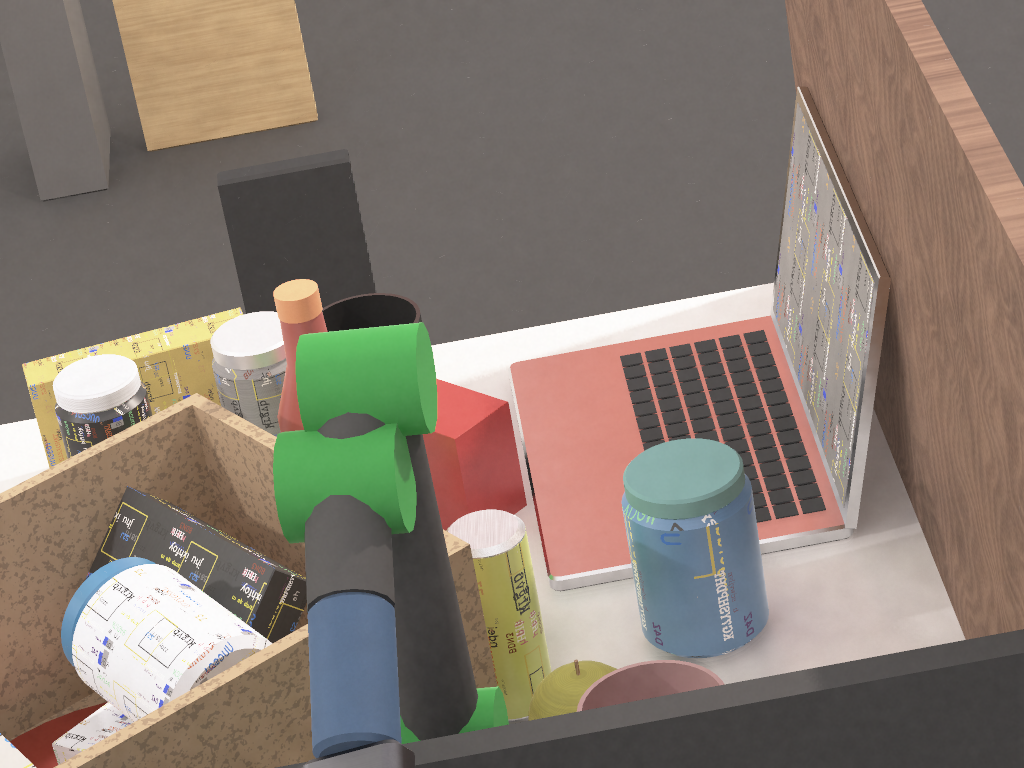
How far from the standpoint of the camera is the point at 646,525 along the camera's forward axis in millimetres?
2049

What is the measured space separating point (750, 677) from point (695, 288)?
7.071 feet

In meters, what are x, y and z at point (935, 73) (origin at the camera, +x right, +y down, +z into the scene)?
(0.238, -0.175, 1.807)

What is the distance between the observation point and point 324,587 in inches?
61.64

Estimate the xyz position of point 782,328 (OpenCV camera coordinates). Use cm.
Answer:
(20.3, -4.2, 240.3)

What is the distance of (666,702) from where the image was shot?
161.8 cm

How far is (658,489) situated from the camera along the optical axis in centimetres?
204.8

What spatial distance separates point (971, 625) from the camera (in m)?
2.03

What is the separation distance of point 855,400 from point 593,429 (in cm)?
25.7

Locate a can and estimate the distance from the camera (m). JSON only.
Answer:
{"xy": [508, 604], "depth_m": 2.018}

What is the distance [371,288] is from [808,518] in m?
1.65

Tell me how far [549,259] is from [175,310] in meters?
0.52

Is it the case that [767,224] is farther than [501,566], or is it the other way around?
[767,224]

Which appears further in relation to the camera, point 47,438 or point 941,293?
point 47,438

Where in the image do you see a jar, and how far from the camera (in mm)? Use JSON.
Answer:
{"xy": [694, 548], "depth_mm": 2045}

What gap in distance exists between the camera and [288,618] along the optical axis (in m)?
2.00

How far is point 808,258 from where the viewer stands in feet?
7.59

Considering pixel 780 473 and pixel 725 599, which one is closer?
pixel 725 599

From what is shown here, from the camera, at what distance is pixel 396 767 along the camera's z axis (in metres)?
1.52
